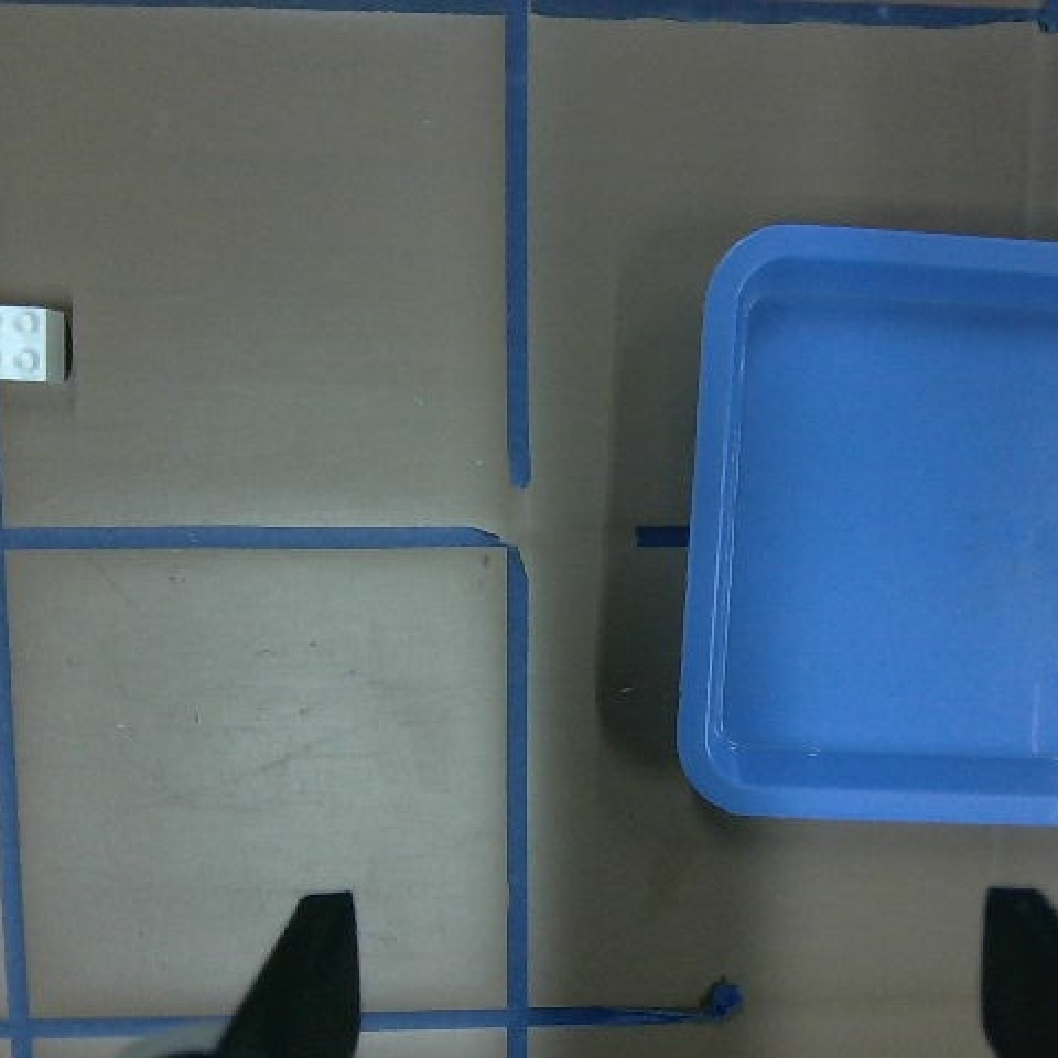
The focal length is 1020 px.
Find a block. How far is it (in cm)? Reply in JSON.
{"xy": [14, 340], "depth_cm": 45.5}
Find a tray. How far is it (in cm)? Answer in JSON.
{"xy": [995, 527], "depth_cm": 49.3}
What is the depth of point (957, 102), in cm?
47.2
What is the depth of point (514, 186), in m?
0.468
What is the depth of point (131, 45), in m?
0.453
